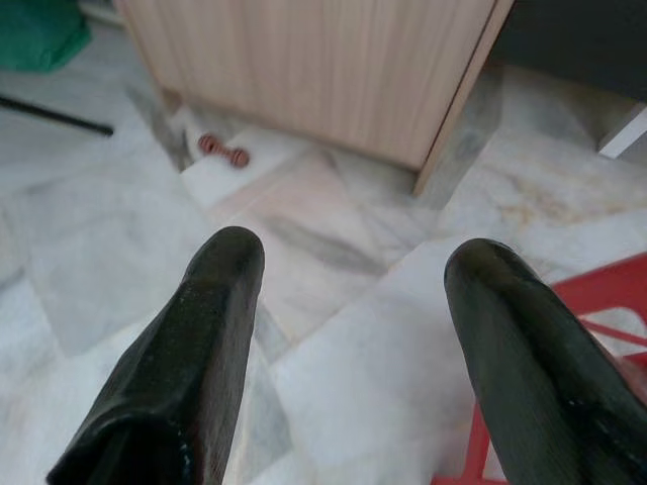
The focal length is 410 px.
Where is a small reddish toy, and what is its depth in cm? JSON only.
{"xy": [209, 143], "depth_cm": 86.6}
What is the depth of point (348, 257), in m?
0.801
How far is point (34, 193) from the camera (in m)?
0.837
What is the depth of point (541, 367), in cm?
6.3
